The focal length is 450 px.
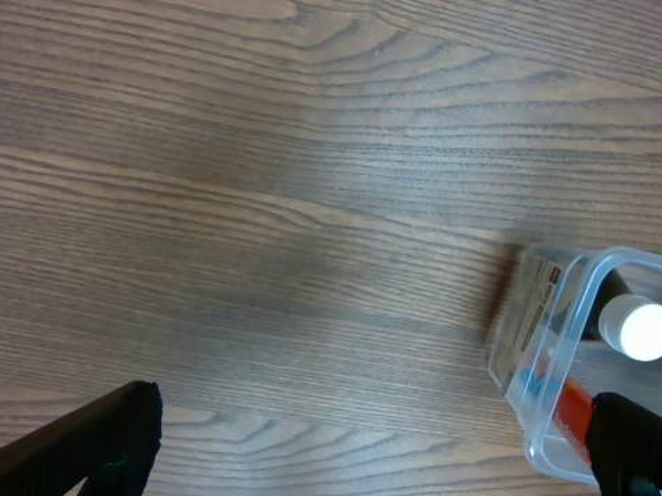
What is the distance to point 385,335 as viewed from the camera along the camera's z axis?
0.323m

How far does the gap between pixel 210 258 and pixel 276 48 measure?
0.143m

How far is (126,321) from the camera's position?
0.317m

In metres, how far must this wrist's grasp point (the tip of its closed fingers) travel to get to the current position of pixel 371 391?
0.247

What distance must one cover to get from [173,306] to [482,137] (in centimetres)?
24.1

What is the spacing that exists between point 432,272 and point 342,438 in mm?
143

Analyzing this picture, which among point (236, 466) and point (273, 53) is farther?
point (236, 466)

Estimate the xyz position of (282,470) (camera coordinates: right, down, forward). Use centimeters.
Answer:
(-3.6, 16.7, 33.9)

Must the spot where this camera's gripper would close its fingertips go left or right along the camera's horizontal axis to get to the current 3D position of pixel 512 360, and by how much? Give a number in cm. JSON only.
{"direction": "right", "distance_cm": 11.0}

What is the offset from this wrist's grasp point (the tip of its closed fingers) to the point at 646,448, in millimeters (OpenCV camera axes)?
(45, 0, -24)

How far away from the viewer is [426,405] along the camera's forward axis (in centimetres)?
33.3

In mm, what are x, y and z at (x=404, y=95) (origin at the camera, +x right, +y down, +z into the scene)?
(49, -101, 295)

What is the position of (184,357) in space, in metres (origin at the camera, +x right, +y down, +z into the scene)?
(-0.102, 0.077, 0.323)

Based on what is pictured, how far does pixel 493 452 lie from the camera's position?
1.119 ft

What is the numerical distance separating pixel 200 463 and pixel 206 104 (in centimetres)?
25.4

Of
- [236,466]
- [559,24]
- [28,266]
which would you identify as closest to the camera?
[559,24]

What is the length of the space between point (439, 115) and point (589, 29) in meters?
0.120

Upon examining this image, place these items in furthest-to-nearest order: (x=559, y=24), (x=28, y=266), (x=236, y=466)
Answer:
(x=236, y=466) → (x=28, y=266) → (x=559, y=24)

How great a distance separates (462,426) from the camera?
1.105 feet

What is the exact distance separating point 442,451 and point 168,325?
224 mm

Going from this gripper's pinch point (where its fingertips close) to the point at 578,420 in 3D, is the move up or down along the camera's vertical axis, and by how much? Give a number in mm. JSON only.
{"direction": "down", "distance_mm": 62}

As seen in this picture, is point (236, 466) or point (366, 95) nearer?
point (366, 95)

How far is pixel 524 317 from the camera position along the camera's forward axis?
0.912 ft

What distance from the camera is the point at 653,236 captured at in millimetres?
314

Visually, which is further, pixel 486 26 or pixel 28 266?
pixel 28 266

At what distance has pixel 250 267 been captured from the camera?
1.025 feet

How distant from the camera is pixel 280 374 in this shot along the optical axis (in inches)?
12.84
